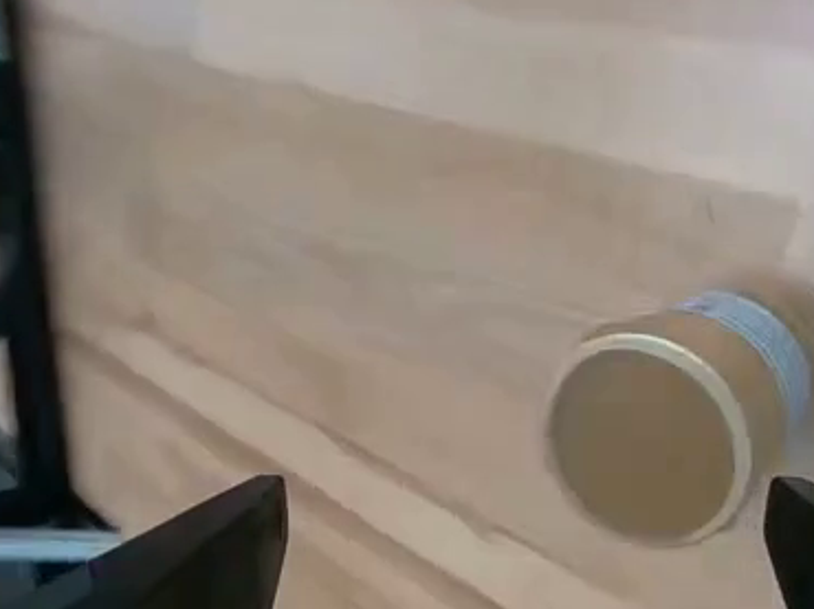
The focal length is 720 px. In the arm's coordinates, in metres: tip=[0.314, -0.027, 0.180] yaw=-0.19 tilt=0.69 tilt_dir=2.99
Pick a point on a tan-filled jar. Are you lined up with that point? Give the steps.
Tan-filled jar: at (691, 383)
Going straight down, the gripper lands at: (720, 362)
Error right in the image ≈ -0.004 m
Error up in the image ≈ -0.005 m
Image right, in the arm's axes = (cos(yaw), sin(yaw)) = (cos(-0.19), sin(-0.19)) = (0.982, -0.189)
Image up, in the arm's axes = (-sin(yaw), cos(yaw)) = (0.189, 0.982)
Move = error right * image right + error up * image up = -0.004 * (0.982, -0.189) + (-0.005) * (0.189, 0.982) = (-0.005, -0.004) m
Goal = tip + move = (0.314, -0.027) + (-0.005, -0.004) = (0.309, -0.031) m
Distance to move = sqrt((-0.005)^2 + (-0.004)^2) = 0.006 m
Lined up (within 0.02 m)? 0.006 < 0.02, so yes
